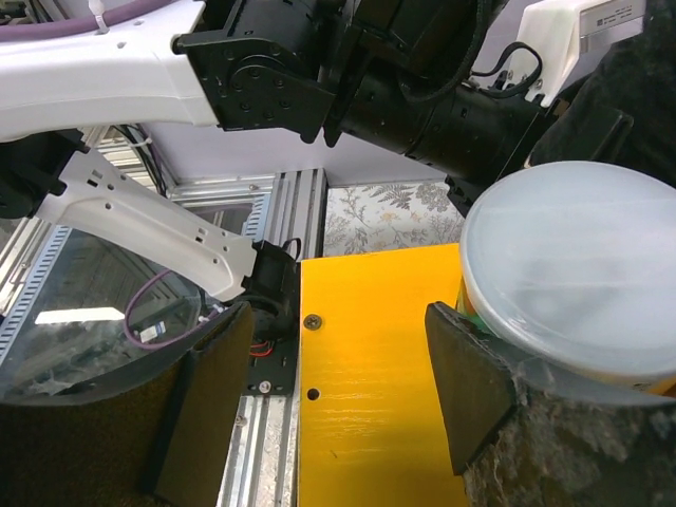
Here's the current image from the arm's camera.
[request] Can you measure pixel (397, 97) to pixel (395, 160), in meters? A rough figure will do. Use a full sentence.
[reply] The 3D distance between pixel (397, 97) and pixel (395, 160) comes to 0.50 meters.
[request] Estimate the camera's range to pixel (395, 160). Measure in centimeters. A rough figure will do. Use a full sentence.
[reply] The distance between the lens and pixel (395, 160) is 73 centimeters.
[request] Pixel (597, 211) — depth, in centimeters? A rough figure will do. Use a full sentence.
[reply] Looking through the camera, pixel (597, 211) is about 11 centimeters away.
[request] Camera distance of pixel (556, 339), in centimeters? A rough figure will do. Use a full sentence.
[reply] The range from the camera to pixel (556, 339) is 10 centimeters.
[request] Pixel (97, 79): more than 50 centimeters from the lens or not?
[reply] No.
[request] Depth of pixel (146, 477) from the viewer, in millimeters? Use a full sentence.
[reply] The range from the camera to pixel (146, 477) is 72 millimeters.
